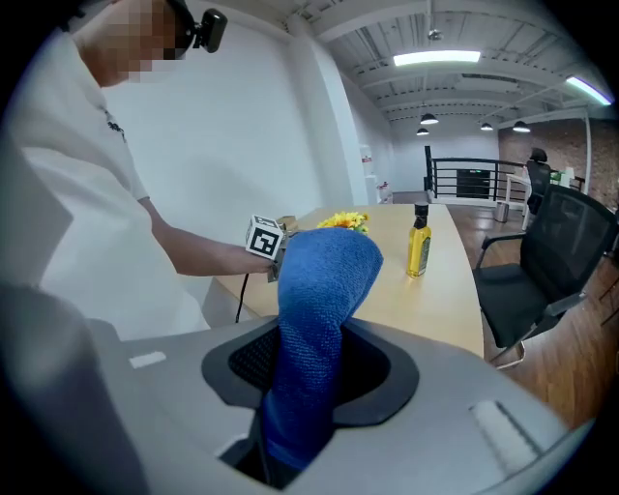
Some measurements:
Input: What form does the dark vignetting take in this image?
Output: The corners of the image are black, leaving a rounded field of view typical of a wide-angle lens.
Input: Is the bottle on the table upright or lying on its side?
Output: It is upright.
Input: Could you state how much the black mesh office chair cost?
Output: The price of the chair cannot be determined from the photo.
Input: depth check: the blue cloth at (321, 281) beyond point (320, 189)?
Output: nope
Input: Point (197, 326) or point (421, 164): which one is nearer the camera?
Output: point (197, 326)
